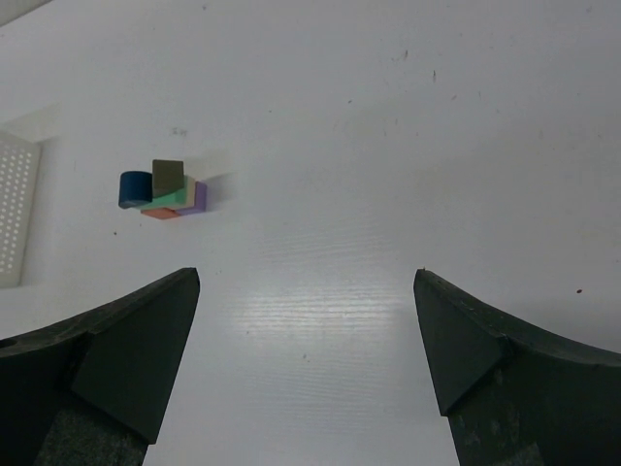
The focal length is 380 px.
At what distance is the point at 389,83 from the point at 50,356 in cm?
33.9

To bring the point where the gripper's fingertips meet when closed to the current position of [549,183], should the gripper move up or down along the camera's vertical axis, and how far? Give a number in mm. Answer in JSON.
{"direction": "up", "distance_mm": 54}

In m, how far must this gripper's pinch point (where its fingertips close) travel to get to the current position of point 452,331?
0.061

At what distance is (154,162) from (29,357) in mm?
316

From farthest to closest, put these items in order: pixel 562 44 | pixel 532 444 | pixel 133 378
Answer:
pixel 562 44 > pixel 133 378 > pixel 532 444

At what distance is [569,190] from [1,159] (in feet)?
2.085

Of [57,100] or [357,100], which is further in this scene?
[57,100]

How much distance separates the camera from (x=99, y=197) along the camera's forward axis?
1.532 ft

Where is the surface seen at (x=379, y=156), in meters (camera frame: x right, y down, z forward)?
(0.053, -0.064, 0.335)

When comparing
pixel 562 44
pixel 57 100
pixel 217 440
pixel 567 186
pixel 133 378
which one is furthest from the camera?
pixel 57 100

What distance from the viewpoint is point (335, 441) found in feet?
0.969

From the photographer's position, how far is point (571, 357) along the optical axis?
65 millimetres

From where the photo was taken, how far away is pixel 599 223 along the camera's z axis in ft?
0.853

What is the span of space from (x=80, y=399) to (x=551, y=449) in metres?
0.091

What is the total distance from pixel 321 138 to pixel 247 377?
228 mm

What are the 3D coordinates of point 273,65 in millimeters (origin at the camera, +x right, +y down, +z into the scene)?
(-49, -176, 406)

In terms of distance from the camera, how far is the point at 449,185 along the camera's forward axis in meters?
0.305

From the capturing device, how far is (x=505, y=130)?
0.298 m

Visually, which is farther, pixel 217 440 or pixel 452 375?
pixel 217 440

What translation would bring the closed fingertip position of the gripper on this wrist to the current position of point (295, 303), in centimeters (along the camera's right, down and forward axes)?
(-1.5, 4.5, 18.5)

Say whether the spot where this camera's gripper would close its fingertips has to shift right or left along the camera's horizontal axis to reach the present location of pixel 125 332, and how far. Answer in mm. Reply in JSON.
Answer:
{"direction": "left", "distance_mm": 43}

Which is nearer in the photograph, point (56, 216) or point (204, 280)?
point (204, 280)

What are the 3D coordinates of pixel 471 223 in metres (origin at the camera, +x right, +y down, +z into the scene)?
(0.117, -0.005, 0.292)

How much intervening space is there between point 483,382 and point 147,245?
0.401 metres

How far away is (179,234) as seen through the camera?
403 mm

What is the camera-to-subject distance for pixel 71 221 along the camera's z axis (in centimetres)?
47.8

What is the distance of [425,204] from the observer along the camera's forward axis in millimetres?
310
